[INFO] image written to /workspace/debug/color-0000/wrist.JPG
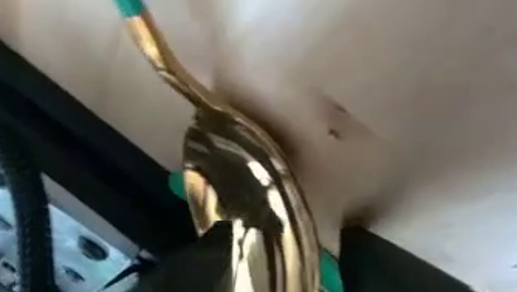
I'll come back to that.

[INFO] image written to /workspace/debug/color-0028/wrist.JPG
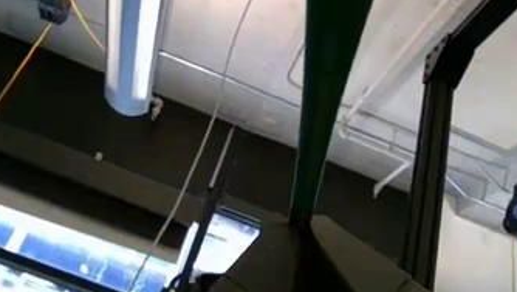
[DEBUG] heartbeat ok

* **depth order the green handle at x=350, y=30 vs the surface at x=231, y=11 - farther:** the surface at x=231, y=11
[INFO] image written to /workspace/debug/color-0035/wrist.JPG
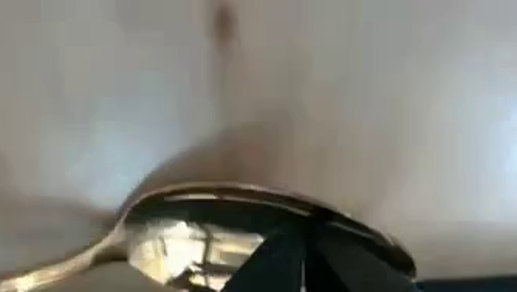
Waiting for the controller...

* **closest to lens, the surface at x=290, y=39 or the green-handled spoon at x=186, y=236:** the surface at x=290, y=39
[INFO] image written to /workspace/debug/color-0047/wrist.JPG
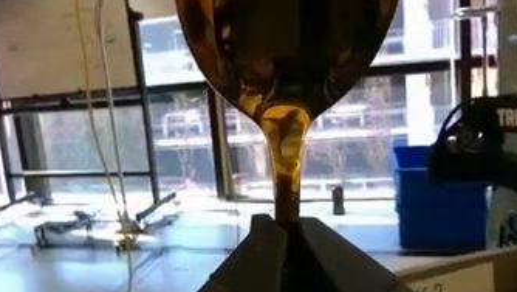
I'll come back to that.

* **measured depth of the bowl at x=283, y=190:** 0.104 m
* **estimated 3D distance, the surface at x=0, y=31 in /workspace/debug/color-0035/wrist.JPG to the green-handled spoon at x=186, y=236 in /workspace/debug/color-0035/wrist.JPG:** 0.057 m
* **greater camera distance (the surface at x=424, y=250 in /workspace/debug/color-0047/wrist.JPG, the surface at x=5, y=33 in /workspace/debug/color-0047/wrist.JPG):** the surface at x=5, y=33 in /workspace/debug/color-0047/wrist.JPG
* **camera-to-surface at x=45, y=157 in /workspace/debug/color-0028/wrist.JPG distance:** 3.424 m
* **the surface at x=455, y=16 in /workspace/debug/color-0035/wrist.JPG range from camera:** 0.093 m
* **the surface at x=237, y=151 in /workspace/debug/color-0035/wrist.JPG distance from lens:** 0.109 m
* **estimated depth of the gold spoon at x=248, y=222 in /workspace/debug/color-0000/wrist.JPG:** 0.100 m
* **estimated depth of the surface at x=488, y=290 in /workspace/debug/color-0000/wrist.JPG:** 0.094 m
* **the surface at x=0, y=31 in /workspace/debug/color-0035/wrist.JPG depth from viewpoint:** 0.083 m
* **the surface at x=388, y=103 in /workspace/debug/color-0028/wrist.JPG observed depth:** 3.262 m
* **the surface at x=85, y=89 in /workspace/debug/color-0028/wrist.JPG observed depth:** 3.773 m
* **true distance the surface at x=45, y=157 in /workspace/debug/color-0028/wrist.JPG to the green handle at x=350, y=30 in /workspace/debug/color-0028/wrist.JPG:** 3.670 m
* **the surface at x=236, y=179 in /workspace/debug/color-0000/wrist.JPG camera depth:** 0.096 m
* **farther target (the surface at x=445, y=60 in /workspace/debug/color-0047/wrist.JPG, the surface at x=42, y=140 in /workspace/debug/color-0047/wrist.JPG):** the surface at x=42, y=140 in /workspace/debug/color-0047/wrist.JPG
